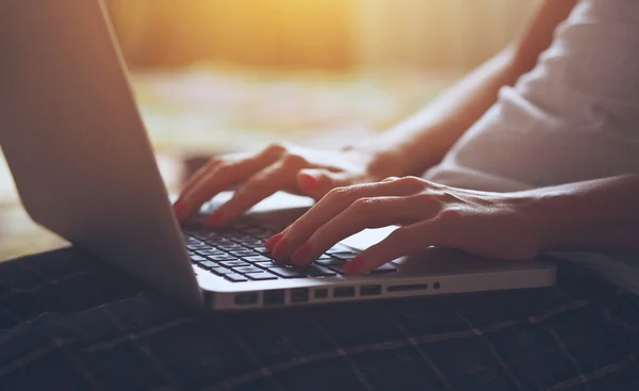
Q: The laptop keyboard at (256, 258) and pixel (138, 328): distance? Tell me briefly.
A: ~103 mm
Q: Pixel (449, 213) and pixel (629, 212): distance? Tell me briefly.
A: ~133 mm
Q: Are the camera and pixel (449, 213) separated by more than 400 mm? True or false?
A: True
